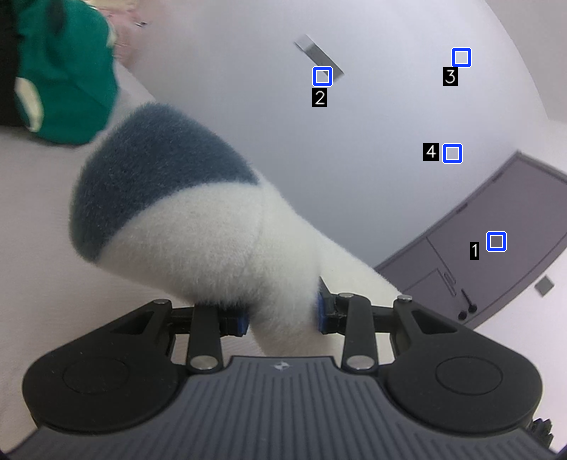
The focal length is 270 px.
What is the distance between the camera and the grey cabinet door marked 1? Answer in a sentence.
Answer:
The image puts the grey cabinet door marked 1 at a depth of 3.7 feet.
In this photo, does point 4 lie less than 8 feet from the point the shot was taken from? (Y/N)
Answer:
Y.
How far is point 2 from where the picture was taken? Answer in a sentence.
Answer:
The image puts point 2 at a depth of 4.4 feet.
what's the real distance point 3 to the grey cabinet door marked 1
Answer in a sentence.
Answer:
The direct distance between point 3 and the grey cabinet door marked 1 works out to 3.7 feet.
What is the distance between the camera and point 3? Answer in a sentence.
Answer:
From the lens, point 3 is about 3.7 feet away.
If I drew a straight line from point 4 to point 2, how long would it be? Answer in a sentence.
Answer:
Measured point to point, point 4 and point 2 are 3.1 feet apart.
